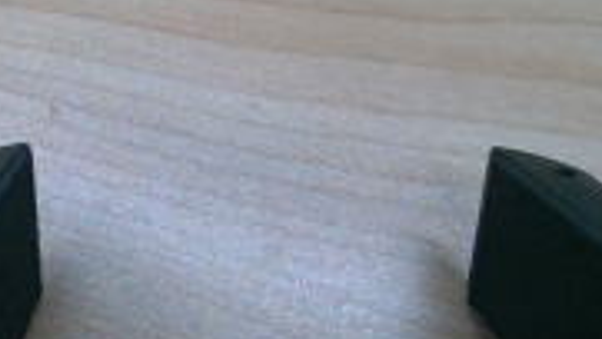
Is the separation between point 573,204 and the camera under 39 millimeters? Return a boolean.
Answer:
false
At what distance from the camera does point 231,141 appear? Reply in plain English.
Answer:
About 117 millimeters from the camera.
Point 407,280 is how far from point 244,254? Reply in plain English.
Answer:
Somewhere around 24 millimeters.
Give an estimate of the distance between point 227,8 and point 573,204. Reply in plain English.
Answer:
About 73 millimeters, straight-line.
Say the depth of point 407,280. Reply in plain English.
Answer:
Estimated at 109 millimeters.
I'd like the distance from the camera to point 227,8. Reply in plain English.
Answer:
I'd estimate 131 millimeters.
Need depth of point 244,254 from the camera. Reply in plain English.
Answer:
It's 108 millimeters away.
